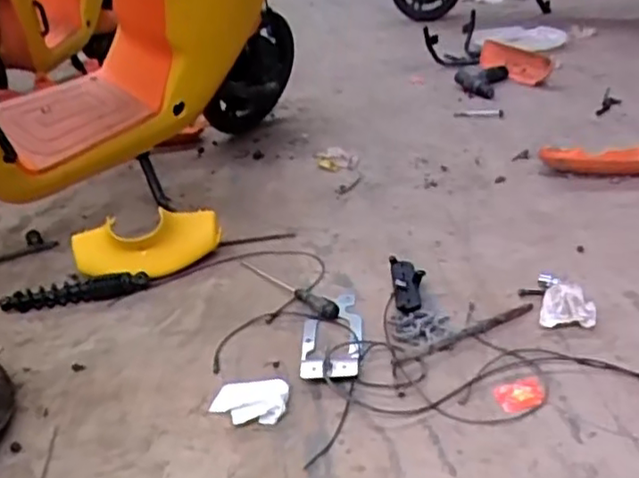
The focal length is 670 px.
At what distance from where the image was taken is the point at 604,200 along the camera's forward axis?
1586 mm

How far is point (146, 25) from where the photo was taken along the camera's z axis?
148.8 cm

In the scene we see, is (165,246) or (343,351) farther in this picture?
(165,246)

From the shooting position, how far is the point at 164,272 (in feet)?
4.438

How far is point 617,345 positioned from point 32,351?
1005 millimetres

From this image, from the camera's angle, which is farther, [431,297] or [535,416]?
[431,297]

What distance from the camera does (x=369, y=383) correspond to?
3.377ft

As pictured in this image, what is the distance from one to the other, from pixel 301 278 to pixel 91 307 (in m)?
0.410

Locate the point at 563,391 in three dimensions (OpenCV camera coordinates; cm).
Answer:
(36.1, 22.7, 98.6)

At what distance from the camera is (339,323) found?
117.2 cm

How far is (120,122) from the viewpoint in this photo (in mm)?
1511

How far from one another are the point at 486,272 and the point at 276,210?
1.767ft

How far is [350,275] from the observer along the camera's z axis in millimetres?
1316

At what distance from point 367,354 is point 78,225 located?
2.904 ft

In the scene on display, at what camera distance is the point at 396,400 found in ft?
3.251

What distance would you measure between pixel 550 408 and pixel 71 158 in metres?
1.063

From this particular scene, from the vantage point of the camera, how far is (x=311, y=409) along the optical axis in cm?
98.3

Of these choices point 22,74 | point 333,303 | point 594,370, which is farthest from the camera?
point 22,74

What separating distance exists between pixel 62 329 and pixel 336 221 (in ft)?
2.032

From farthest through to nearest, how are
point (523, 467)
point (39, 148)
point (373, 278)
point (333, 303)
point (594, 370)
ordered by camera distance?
point (39, 148)
point (373, 278)
point (333, 303)
point (594, 370)
point (523, 467)

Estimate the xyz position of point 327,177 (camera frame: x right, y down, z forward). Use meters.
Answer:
(0.022, -0.163, 1.748)

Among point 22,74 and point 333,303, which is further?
point 22,74

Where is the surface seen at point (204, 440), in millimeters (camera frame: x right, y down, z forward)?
(-165, 291, 960)
